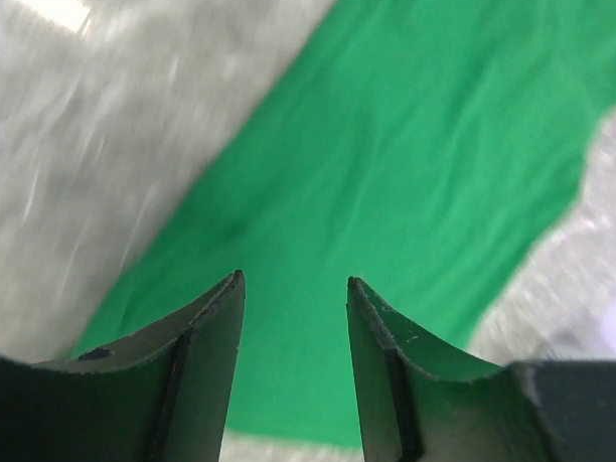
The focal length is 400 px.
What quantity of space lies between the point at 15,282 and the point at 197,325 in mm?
138

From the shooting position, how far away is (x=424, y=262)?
0.34m

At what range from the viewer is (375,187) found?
278mm

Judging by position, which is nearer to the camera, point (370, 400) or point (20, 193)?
point (370, 400)

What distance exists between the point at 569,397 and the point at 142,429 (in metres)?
0.06

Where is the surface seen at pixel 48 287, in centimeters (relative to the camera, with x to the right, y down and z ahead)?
(-12.5, 2.7, 18.9)

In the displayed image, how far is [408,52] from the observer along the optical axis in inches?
9.90

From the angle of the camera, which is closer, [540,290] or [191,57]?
[191,57]

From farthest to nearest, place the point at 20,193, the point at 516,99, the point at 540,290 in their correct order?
the point at 540,290 > the point at 516,99 > the point at 20,193

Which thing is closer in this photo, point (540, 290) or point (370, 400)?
point (370, 400)

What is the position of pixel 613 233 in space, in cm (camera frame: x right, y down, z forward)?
(45.2, 0.3, 57.2)

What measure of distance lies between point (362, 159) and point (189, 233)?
0.398ft

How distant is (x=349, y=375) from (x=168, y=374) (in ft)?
0.97

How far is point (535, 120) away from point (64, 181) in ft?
1.22

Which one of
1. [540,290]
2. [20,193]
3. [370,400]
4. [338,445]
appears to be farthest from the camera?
[540,290]

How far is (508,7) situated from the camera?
0.28m

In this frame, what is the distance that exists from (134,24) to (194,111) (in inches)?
1.72

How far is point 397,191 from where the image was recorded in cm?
29.1

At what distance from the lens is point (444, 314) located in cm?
39.0

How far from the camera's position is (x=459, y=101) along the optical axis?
0.956 ft

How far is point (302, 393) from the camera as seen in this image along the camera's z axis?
318 mm

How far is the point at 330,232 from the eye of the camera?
0.27 meters

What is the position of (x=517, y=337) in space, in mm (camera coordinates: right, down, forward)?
(281, 143, 519)
